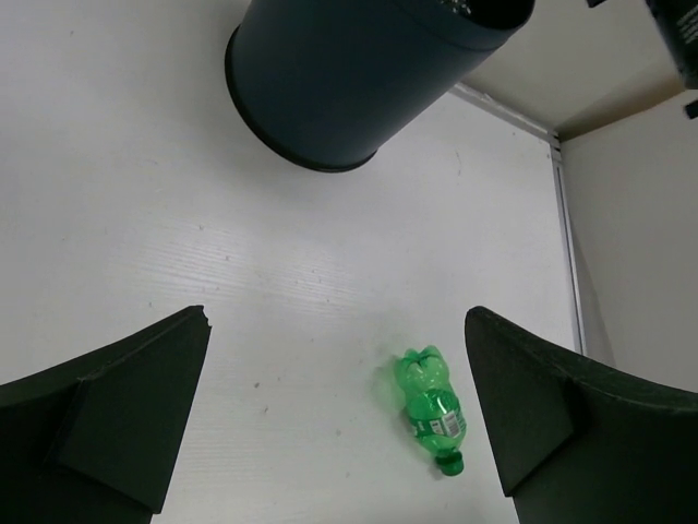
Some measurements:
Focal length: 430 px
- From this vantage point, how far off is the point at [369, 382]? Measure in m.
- around 0.507 m
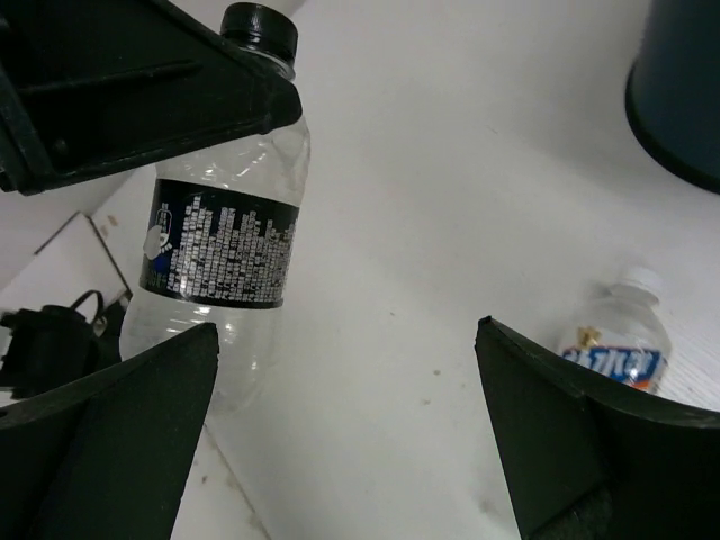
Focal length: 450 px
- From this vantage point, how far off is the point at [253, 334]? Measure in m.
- around 0.162 m
